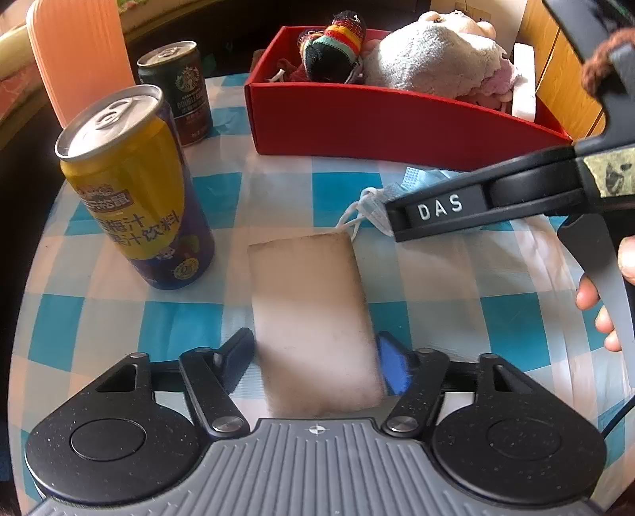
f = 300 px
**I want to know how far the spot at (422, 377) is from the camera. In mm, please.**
81 mm

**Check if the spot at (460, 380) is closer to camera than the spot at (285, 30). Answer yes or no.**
yes

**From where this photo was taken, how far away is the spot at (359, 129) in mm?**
206 mm

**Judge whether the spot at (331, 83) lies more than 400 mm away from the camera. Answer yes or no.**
no

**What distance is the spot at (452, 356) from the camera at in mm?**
157 mm

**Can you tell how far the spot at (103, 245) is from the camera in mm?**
185 mm

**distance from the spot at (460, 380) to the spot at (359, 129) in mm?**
187 mm

